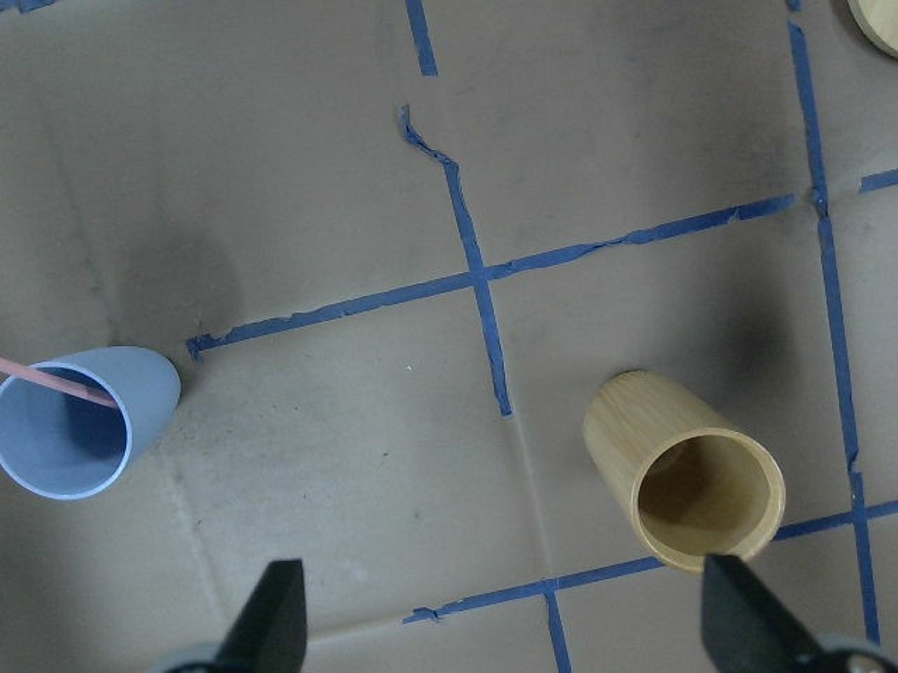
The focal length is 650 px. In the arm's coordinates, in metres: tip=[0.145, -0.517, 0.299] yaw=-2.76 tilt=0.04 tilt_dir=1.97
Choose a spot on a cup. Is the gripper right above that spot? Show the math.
Cup: at (76, 422)
Where the gripper would land: (470, 363)
Gap right in the picture: about -0.250 m
Gap up in the picture: about -0.025 m
Picture right, in the arm's axes = (cos(yaw), sin(yaw)) = (cos(-2.76), sin(-2.76)) = (-0.928, -0.372)
Picture up, in the arm's axes = (-sin(yaw), cos(yaw)) = (0.372, -0.928)
Move = gap right * picture right + gap up * picture up = -0.250 * (-0.928, -0.372) + (-0.025) * (0.372, -0.928) = (0.223, 0.116) m
Goal = tip + move = (0.145, -0.517) + (0.223, 0.116) = (0.368, -0.401) m
Distance to move = sqrt(0.223^2 + 0.116^2) = 0.251 m
Lined up (within 0.02 m)? 0.251 >= 0.02, so no
